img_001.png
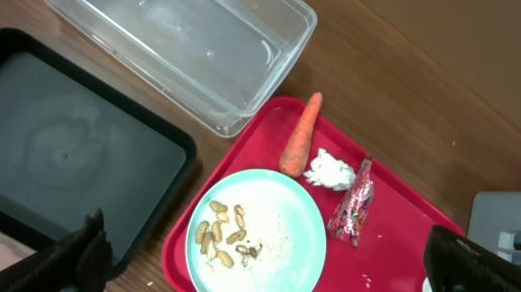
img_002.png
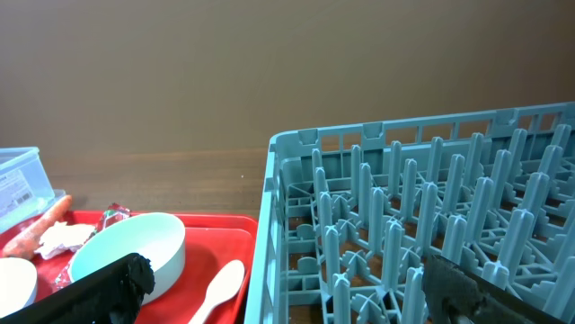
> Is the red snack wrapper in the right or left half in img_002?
Left.
